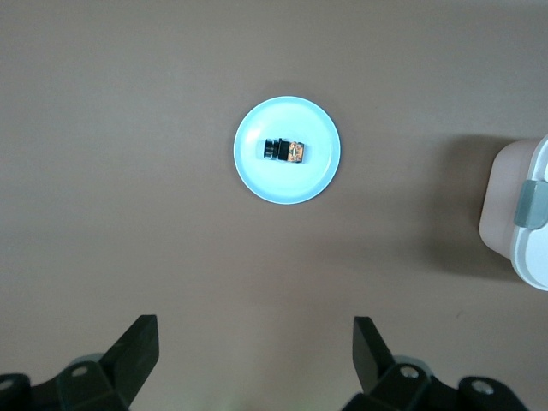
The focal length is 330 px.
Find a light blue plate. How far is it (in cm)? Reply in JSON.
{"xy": [286, 184], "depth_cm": 59.9}
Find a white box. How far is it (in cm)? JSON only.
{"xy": [504, 215], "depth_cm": 50.7}
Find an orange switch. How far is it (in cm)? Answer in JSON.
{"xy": [286, 151], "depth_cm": 56.1}
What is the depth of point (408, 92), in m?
0.570
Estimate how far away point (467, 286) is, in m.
0.624
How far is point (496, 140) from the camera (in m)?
0.578
